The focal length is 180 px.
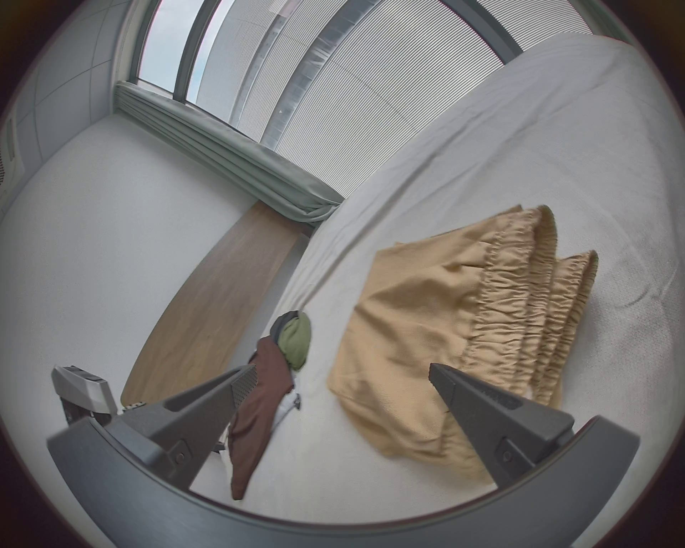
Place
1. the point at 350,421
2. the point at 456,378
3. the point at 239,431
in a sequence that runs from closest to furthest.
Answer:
the point at 456,378 < the point at 350,421 < the point at 239,431

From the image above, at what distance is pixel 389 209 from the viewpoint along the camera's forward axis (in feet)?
1.455

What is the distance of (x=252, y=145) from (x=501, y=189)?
1305 mm

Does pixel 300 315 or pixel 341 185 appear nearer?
pixel 300 315

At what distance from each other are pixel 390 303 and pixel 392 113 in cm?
106.4

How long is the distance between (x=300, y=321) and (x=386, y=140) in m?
1.031

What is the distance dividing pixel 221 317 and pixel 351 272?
29.72 inches

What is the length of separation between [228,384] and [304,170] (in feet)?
4.166

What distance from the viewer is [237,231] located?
1.033m

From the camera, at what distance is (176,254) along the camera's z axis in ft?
2.577

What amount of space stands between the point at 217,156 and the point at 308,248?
2.974ft

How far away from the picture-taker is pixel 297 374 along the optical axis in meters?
0.373

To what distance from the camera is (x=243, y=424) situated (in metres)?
0.350

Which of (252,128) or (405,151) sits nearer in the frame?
(405,151)

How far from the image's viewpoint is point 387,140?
878 millimetres

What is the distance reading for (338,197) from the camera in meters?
1.197

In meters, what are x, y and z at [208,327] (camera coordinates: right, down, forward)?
(-0.637, 0.252, 0.746)

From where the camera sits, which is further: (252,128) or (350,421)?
(252,128)

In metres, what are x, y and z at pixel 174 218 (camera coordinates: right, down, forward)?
(-0.995, -0.336, 0.836)

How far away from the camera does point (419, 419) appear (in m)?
0.105

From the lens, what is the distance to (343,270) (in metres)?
0.475

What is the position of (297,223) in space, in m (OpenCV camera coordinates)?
(-0.328, -0.372, 1.299)

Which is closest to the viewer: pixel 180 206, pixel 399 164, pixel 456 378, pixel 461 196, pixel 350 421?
pixel 456 378
